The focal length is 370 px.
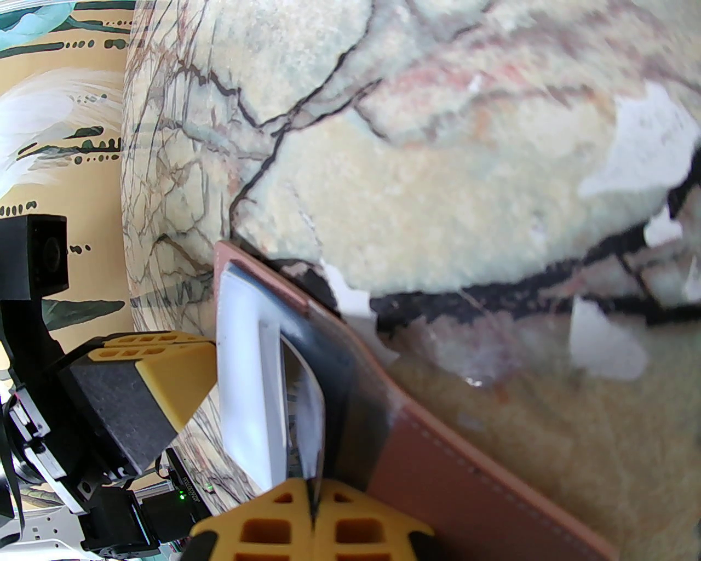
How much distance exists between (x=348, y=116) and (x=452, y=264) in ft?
0.138

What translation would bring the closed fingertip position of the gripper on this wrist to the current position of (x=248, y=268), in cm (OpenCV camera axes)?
(-2.6, -5.4, 3.7)

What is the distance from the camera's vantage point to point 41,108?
1.317 ft

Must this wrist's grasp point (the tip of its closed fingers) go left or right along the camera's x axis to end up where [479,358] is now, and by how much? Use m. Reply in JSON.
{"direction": "right", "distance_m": 0.027}

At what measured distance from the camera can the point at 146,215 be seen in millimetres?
293

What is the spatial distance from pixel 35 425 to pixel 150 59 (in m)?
0.299

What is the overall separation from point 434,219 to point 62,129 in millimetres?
613

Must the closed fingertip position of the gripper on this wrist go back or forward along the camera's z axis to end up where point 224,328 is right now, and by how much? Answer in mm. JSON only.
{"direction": "forward", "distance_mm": 49}

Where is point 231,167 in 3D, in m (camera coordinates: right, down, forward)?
(-0.033, -0.044, 0.134)

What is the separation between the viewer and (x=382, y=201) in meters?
0.075

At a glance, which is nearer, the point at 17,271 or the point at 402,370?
the point at 402,370

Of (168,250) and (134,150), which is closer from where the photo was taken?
(168,250)

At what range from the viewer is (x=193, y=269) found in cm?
19.0

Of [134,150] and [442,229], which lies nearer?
[442,229]

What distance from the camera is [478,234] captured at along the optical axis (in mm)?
58

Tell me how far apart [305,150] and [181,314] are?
0.561 feet

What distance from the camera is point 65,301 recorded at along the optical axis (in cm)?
49.4

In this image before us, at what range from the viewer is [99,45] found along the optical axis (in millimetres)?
430

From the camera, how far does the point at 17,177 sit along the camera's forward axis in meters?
0.404

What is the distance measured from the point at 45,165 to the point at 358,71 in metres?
0.583

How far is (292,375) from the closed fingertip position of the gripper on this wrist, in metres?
0.029

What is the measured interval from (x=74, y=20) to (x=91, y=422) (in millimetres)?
654

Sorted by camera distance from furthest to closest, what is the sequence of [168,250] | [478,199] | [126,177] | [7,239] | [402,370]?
[126,177]
[168,250]
[7,239]
[402,370]
[478,199]

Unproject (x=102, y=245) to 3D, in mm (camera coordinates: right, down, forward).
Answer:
(-347, -63, 518)

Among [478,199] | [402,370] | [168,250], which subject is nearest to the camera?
[478,199]

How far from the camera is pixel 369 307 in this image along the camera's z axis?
0.275 feet

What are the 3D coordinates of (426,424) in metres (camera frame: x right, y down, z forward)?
(0.022, 0.029, 0.069)
